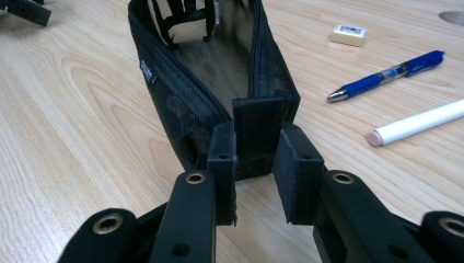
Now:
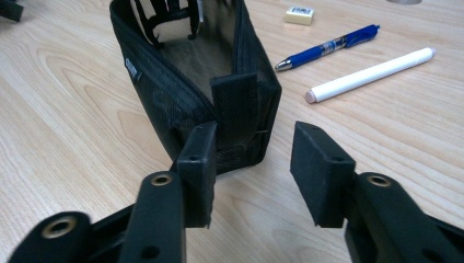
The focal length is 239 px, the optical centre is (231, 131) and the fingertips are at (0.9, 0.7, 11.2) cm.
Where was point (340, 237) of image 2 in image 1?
out of view
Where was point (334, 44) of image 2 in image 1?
[394, 72]
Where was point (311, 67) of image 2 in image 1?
[367, 98]
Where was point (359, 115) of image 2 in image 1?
[435, 165]
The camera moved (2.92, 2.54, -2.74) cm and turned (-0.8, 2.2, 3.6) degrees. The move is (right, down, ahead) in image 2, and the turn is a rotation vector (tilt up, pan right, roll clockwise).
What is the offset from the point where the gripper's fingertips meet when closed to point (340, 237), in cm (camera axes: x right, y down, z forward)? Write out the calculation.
Match in image 1: out of view, so can't triangulate
Estimated depth ≈ 13.1 cm
Right of the camera ≈ 6.1 cm
Down from the camera ≈ 5.9 cm
Offset = (right, down, depth) - fingertips = (6.1, 5.9, 13.1) - (0.9, 0.7, 11.2) = (5.2, 5.2, 1.9) cm
Would closing now pinch that exact spot? no
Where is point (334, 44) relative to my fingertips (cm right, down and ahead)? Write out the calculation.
Match in image 1: (394, 72)
Lens distortion: small
Corrected for the turn = (394, 72) rotated by (0.8, -2.2, -3.6) degrees = (377, 60)
Parallax in x = 377 - 334 = 43 px
Pixels from centre = 377 - 231 = 146 px
Depth = (focal length * move right - pixels from centre * move ahead) / parallax = (239 * 2.92 - 146 * (-2.74)) / 43 = (697.88 - (-400.04)) / 43 = 1097.92 / 43 = 25.5 cm
Right of the camera = (x - centre x) * depth / focal length = (334 - 231) * 25.5 / 239 = 11.0 cm
Down from the camera = (y - centre y) * depth / focal length = (44 - 131) * 25.5 / 239 = -9.3 cm
Offset = (right, down, depth) - fingertips = (11.0, -9.3, 25.5) - (0.9, 0.7, 11.2) = (10.1, -10.0, 14.3) cm
Would closing now pinch that exact spot? no
